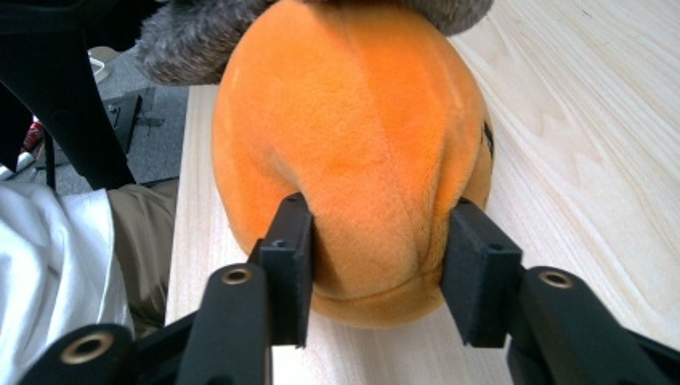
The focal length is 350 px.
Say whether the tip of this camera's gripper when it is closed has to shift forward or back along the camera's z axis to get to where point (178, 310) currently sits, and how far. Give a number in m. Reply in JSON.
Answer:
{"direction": "forward", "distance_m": 0.064}

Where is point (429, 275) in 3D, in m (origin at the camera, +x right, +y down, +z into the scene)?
(0.023, 0.022, 0.091)

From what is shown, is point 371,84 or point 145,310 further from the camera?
point 145,310

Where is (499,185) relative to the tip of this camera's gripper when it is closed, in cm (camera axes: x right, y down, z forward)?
(8.6, -1.1, 9.3)

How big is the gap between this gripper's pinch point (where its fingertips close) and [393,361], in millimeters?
83

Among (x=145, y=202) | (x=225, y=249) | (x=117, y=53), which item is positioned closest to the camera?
(x=225, y=249)

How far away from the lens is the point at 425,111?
0.283 feet

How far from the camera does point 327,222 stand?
0.279ft

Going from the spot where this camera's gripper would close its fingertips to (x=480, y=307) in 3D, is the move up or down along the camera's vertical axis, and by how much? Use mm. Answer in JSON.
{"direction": "down", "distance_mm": 18}

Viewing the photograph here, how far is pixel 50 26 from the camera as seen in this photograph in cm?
28.2

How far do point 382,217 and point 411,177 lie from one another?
0.039 feet

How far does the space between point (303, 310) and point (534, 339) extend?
1.78 inches

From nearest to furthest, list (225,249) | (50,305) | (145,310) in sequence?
(225,249) < (50,305) < (145,310)

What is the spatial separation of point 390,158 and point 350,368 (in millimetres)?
113

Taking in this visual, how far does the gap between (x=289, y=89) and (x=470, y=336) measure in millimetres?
72

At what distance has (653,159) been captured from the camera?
20.8 cm

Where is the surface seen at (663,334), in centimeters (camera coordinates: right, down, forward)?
(14.4, 6.3, 15.4)

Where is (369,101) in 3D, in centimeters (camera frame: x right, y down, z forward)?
(0.7, -2.2, 8.4)

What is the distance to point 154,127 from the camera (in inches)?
49.31

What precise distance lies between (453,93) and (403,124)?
1.8 centimetres

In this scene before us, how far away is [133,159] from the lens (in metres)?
1.17

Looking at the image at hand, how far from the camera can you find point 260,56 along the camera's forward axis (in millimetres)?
92

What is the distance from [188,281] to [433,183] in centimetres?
15.2

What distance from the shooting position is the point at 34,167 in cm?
114.6

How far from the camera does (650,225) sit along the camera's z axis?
0.18 meters

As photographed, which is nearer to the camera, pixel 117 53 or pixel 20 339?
pixel 20 339

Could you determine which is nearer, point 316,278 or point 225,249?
point 316,278
